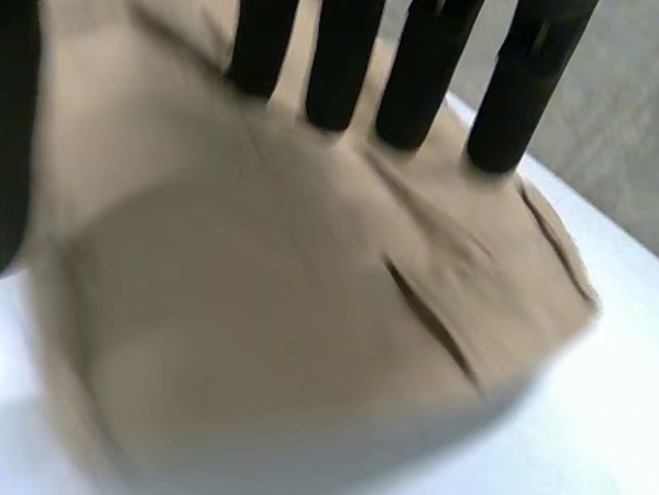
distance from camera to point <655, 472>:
31.5 centimeters
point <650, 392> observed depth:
37.0 centimeters
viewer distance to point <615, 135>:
58.1 centimeters
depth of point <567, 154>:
61.1 centimeters
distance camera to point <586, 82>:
59.1 centimeters
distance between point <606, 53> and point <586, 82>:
2.9 centimeters
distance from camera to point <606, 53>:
57.8 centimeters
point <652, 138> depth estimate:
56.2 centimeters
